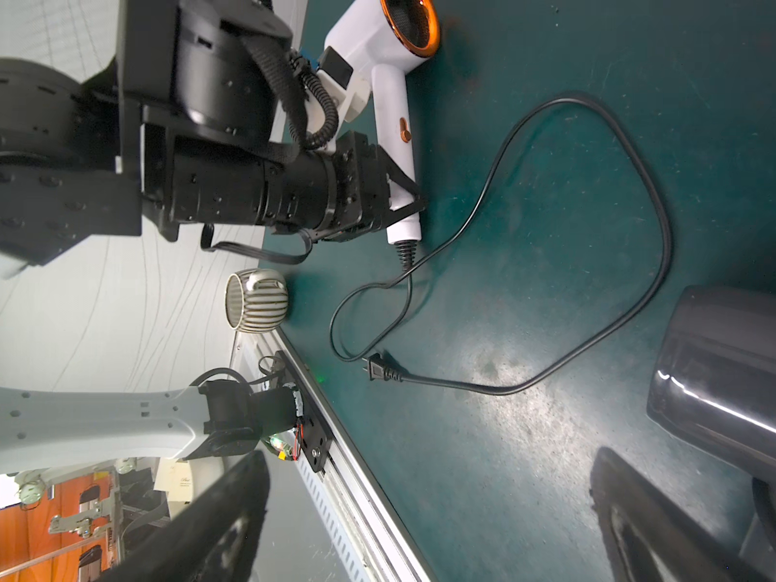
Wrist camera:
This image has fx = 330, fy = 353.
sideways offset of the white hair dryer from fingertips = 4.1 cm left.
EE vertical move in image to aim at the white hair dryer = Up.
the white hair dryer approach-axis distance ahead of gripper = 28.8 cm.
